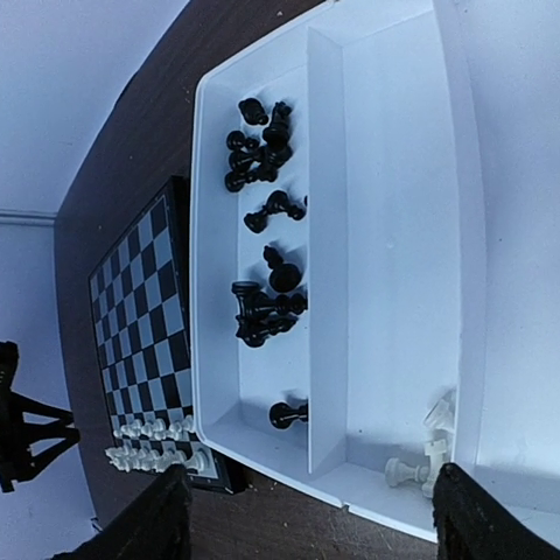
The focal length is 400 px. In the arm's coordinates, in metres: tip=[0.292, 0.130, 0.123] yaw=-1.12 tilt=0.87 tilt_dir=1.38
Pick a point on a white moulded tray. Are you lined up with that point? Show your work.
White moulded tray: pixel (481, 163)
Going straight down, the gripper lands at: (455, 411)
Offset right in the image ≈ 0.010 m
Offset up in the image ≈ 0.111 m
Image right, in the arm's axes = (cos(yaw), sin(yaw)) = (cos(-1.12), sin(-1.12)) = (0.436, -0.900)
Image up, in the arm's axes = (-sin(yaw), cos(yaw)) = (0.900, 0.436)
Move = offset right × image right + offset up × image up = 0.010 × (0.436, -0.900) + 0.111 × (0.900, 0.436) = (0.104, 0.039) m
New position = tip + move = (0.292, 0.130) + (0.104, 0.039) = (0.396, 0.169) m
Length of the move = √(0.104² + 0.039²) = 0.111 m
Lined up (within 0.02 m)? 0.111 ≥ 0.02, so no
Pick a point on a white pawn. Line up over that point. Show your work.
White pawn: pixel (398, 471)
Going straight down, the gripper lands at: (455, 411)
Offset right in the image ≈ -0.035 m
Offset up in the image ≈ -0.042 m
Image right, in the arm's axes = (cos(yaw), sin(yaw)) = (cos(-1.12), sin(-1.12)) = (0.436, -0.900)
Image up, in the arm's axes = (-sin(yaw), cos(yaw)) = (0.900, 0.436)
Move = offset right × image right + offset up × image up = -0.035 × (0.436, -0.900) + (-0.042) × (0.900, 0.436) = (-0.053, 0.013) m
New position = tip + move = (0.292, 0.130) + (-0.053, 0.013) = (0.239, 0.143) m
Length of the move = √((-0.053)² + 0.013²) = 0.055 m
Lined up already (within 0.02 m)? 0.055 ≥ 0.02, so no
